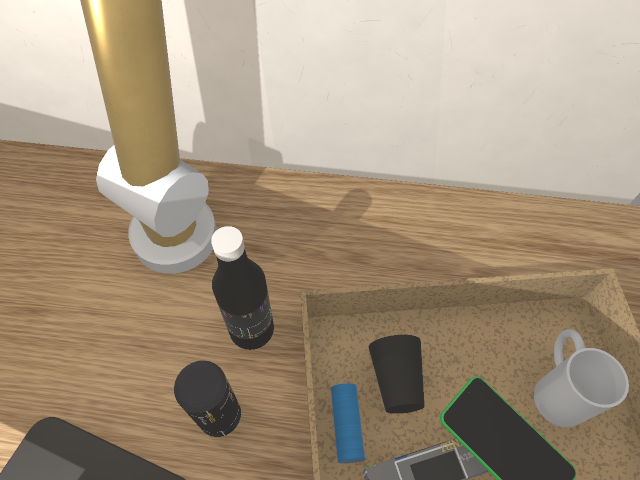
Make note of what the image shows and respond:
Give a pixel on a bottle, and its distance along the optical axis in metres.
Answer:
(241, 291), 0.559 metres

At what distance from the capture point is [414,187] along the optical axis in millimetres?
829

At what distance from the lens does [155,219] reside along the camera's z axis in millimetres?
621

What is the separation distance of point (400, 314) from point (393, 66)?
33.5 cm

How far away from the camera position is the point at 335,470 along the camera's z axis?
0.614m

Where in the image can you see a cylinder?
(347, 423)

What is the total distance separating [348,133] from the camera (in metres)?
0.831

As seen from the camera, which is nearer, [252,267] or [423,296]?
[252,267]

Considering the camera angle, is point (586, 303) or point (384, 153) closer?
point (586, 303)

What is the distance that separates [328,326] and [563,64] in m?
0.455

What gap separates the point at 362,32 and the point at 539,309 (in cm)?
43.8

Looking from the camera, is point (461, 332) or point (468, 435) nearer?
point (468, 435)

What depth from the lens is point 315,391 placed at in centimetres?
66.1

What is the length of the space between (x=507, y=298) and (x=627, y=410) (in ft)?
0.633

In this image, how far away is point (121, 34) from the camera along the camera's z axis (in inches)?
18.65

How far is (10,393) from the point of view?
65.9cm

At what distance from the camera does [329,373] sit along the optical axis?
0.673 m

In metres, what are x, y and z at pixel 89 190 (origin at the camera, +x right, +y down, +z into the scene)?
(-0.359, -0.077, 0.821)

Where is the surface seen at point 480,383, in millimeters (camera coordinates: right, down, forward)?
(185, 165, 607)
